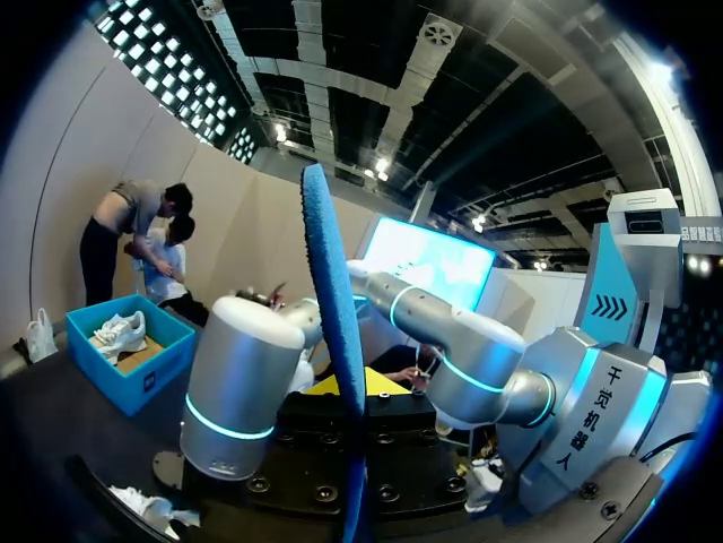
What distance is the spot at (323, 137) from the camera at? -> 6.154m
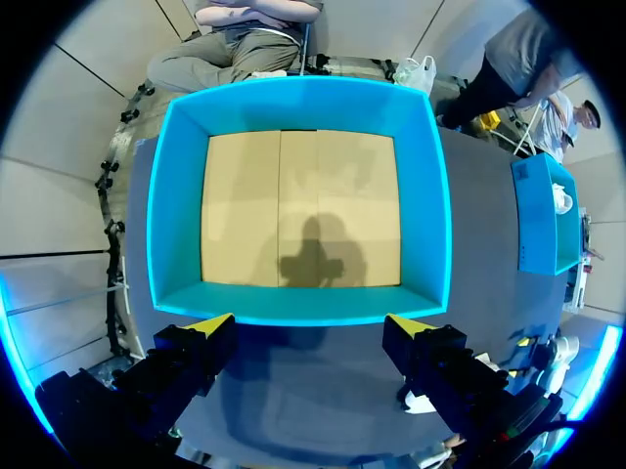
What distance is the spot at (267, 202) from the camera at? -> 0.339m
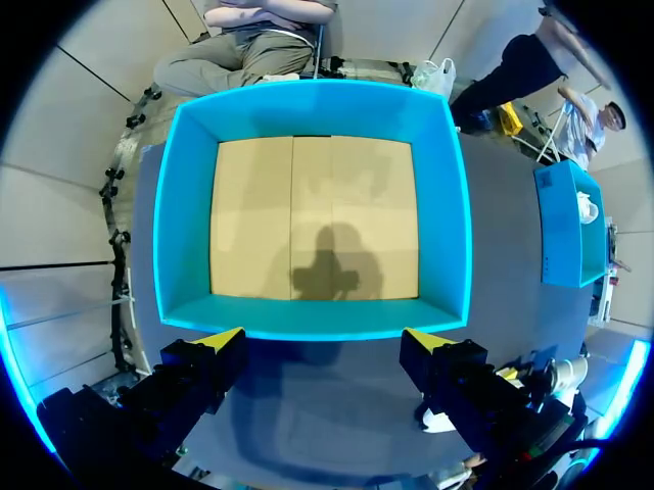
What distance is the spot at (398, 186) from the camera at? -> 0.340m
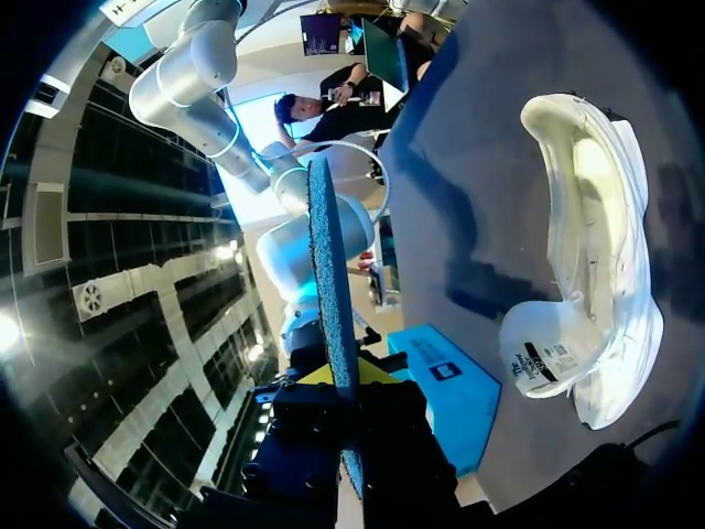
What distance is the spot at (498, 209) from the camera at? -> 0.296m
